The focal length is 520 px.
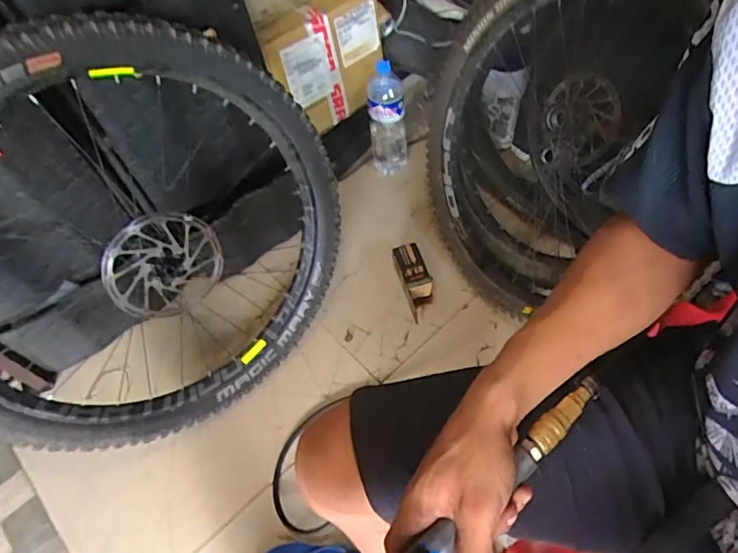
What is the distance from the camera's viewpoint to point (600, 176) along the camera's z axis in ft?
4.02

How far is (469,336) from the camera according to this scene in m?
1.10

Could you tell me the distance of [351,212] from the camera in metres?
1.29

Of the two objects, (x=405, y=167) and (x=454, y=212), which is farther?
(x=405, y=167)

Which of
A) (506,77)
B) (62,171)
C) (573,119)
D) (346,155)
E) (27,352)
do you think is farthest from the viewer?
(346,155)

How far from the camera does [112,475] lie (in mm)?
1011

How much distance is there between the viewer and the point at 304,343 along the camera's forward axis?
3.634 feet

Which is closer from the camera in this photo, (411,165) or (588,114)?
(588,114)

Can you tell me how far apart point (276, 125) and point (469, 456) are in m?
0.71

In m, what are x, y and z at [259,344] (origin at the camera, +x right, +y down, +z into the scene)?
(-0.217, 0.136, 1.061)

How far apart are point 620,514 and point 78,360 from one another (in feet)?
3.49

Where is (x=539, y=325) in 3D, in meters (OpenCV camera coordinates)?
(0.134, 0.039, 0.398)

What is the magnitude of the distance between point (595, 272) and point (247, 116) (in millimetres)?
673

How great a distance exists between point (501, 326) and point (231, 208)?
617 mm

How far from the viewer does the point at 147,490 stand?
98.9cm

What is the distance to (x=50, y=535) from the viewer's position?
3.214 feet

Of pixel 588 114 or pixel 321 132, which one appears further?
pixel 321 132

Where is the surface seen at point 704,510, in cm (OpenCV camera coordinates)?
(26.1, 18.2, 38.3)

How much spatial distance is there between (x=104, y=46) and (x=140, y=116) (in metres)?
0.17

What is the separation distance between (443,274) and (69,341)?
779mm

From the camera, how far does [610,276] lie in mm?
402

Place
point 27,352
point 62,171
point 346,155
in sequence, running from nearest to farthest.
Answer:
1. point 62,171
2. point 27,352
3. point 346,155

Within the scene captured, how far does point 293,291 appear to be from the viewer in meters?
1.05
